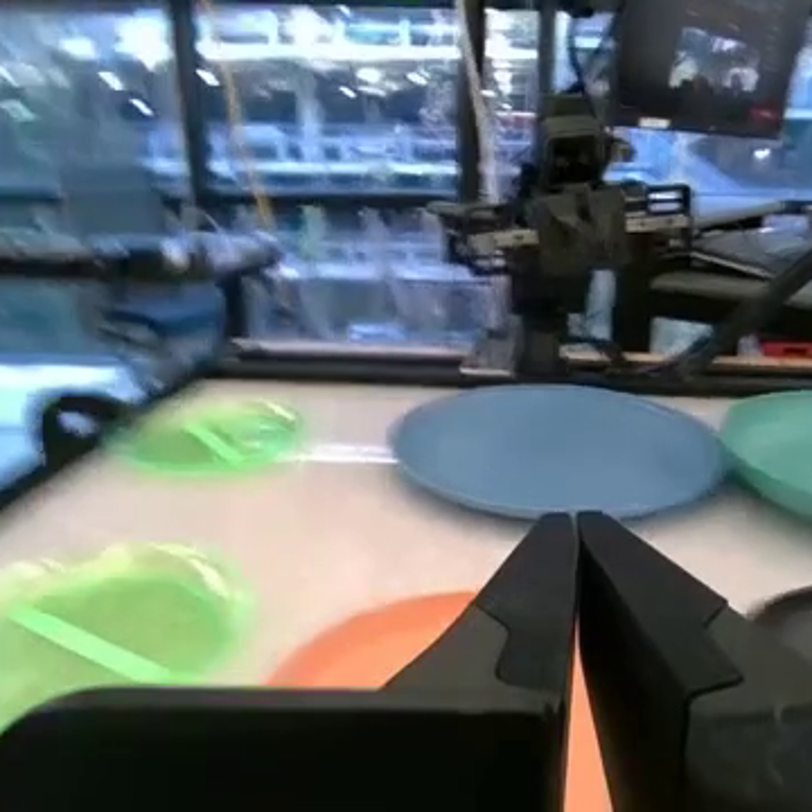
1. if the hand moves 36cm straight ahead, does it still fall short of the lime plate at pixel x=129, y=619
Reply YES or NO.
NO.
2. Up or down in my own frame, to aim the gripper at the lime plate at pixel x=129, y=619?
Down.
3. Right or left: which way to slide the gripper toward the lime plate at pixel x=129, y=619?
Left.
